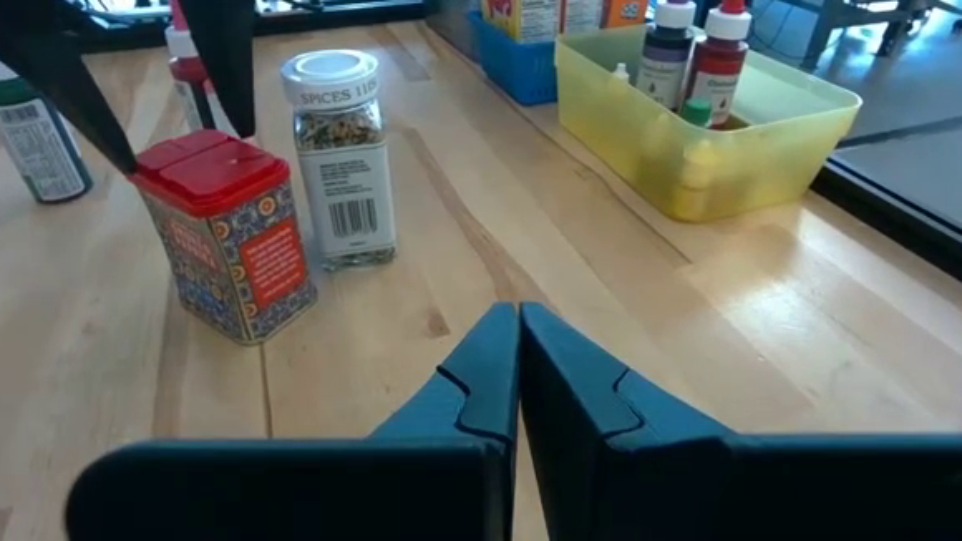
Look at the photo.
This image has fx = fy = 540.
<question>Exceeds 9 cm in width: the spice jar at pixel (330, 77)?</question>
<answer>Nope.</answer>
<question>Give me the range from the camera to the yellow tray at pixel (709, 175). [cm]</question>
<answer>30.9 cm.</answer>
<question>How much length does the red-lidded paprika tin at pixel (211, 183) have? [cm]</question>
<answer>10.0 cm.</answer>
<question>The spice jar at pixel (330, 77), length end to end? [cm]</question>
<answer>11.1 cm.</answer>
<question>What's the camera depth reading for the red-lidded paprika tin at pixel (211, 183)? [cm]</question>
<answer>21.6 cm.</answer>
